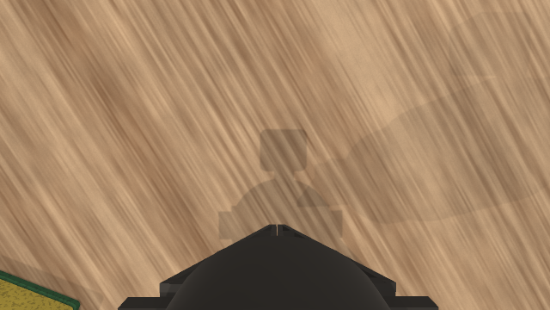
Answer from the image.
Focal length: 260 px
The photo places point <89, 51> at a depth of 7 inches.
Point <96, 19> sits 7 inches from the camera.
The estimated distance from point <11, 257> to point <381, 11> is 13 inches.
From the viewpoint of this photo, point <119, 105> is 7 inches away.
